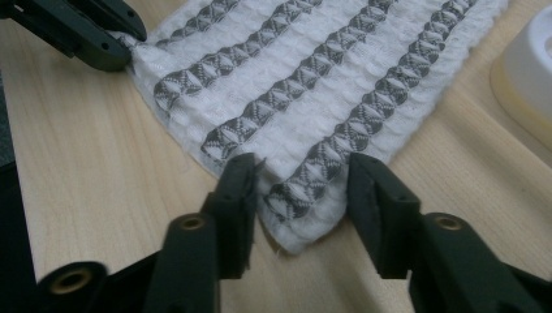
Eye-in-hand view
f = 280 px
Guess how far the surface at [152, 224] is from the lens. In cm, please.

about 11 cm

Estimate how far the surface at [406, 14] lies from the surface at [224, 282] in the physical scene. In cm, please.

about 16 cm

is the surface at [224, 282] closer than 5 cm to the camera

nope

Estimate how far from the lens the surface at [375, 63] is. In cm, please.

about 14 cm

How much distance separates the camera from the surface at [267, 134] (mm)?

about 122 mm

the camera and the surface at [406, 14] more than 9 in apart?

nope

